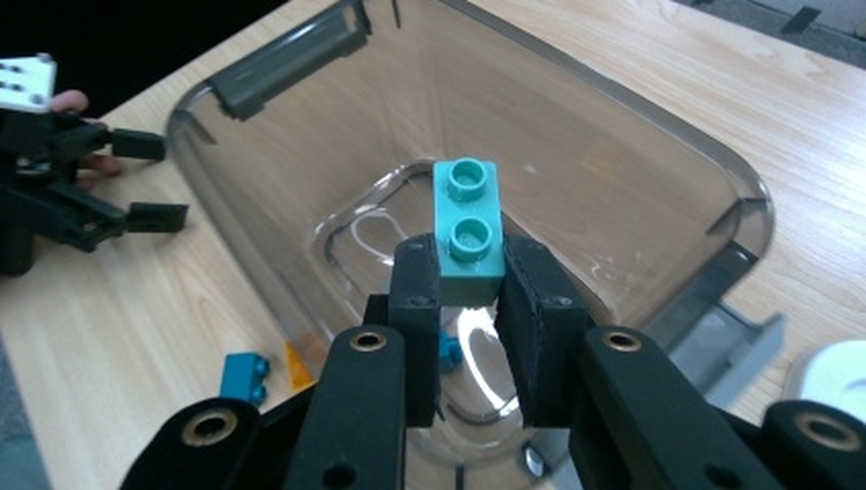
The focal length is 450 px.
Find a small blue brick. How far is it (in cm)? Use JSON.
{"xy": [466, 219], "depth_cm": 10.2}
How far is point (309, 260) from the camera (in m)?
0.316
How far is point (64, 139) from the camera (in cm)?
32.6
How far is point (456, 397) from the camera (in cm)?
25.5
